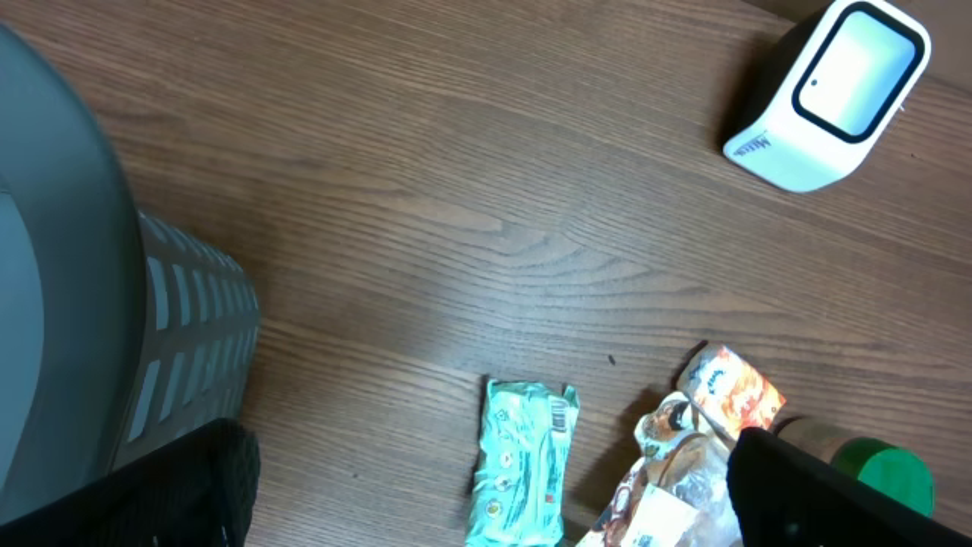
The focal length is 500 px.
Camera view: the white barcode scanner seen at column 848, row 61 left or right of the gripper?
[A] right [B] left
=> A
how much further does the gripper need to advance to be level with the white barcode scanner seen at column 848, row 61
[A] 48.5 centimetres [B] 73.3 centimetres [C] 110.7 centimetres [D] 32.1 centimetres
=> D
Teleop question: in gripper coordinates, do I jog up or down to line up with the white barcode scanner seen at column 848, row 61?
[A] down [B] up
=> B
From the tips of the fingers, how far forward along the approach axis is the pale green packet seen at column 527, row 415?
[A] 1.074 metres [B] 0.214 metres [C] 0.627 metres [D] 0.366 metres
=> B
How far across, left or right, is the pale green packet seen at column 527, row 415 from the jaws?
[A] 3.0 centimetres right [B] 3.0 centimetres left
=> A
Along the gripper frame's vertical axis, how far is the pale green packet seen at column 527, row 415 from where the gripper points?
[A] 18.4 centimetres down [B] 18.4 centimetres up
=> A
